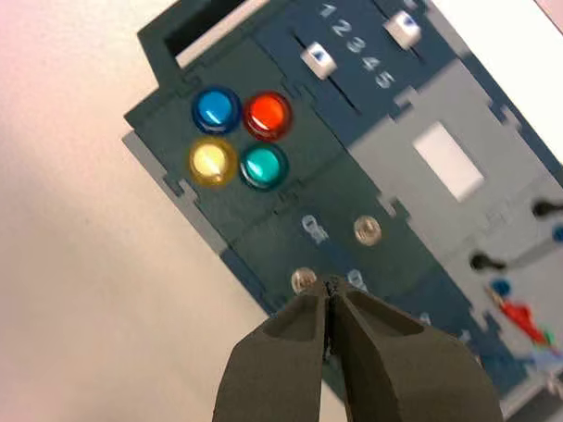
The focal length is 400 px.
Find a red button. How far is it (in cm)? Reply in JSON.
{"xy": [268, 110], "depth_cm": 25.1}
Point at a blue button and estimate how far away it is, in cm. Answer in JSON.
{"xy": [216, 105], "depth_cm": 25.0}
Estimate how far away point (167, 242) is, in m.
0.344
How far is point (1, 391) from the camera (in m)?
0.339
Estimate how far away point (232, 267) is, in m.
0.261
